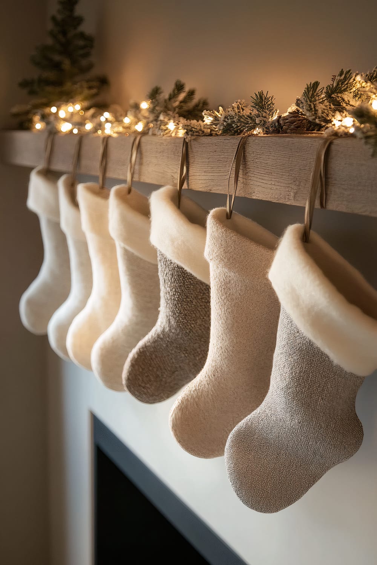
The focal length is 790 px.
[request] Depth estimate for the pinecone at 296,124, please. Measure in feet. Return JSON.
[reply] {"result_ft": 4.2}
[request] What's the depth of the gray boucle stocking at 295,425 in this frame (feet)? Return JSON.
[reply] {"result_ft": 4.1}
[request] Give me the range from the camera to the ivory velvet stocking at 131,285. Measure in feet. Return JSON.
[reply] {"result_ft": 5.2}
[request] Depth to the spot at pixel 351,347, please. Measure in feet. Return JSON.
[reply] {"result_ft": 3.7}
[request] From the camera's point of view, which is nearer: the spot at pixel 161,40 or the spot at pixel 372,44? Return JSON.
[reply] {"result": "spot at pixel 372,44"}
[request] Camera-to-hanging christmas stocking at 231,336 range (feet)? Return JSON.
[reply] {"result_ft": 4.4}
[request] What is the distance between the camera and the spot at pixel 364,353 (feet)? Return JSON.
[reply] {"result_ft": 3.7}
